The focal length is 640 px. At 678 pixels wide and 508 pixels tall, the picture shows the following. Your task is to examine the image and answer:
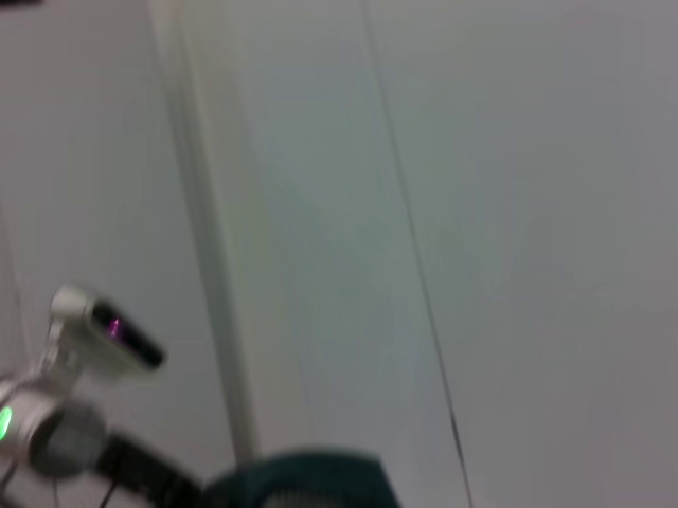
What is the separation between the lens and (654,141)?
0.406m

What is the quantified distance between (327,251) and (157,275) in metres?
0.693

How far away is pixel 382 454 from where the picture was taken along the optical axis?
2.671 ft

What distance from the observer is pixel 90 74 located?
4.616 feet

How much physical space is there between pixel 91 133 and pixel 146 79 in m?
0.168

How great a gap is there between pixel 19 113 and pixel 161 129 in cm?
29.6

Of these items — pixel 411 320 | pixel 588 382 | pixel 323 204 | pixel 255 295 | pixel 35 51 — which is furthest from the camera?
pixel 35 51

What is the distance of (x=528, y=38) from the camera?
18.88 inches

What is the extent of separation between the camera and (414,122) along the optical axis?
62.5 cm

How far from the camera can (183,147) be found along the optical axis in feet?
4.683

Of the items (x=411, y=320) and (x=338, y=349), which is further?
(x=338, y=349)

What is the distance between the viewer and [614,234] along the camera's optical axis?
44.7 centimetres

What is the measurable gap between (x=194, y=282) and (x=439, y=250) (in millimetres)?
907

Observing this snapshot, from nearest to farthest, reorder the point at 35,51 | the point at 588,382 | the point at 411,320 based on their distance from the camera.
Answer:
the point at 588,382 < the point at 411,320 < the point at 35,51

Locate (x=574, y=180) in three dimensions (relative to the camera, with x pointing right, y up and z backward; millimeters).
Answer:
(166, 55, -468)

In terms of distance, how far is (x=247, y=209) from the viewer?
1.145m

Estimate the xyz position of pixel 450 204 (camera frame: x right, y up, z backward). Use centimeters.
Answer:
(9.8, 4.9, -59.9)

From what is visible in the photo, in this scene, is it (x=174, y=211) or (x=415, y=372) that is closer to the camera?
(x=415, y=372)

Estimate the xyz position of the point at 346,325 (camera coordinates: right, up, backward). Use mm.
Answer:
(1, -90, -834)

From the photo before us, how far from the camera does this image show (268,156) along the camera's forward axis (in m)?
0.962

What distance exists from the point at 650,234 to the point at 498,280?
158 mm

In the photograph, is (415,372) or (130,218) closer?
(415,372)

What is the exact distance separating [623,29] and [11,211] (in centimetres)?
132.1
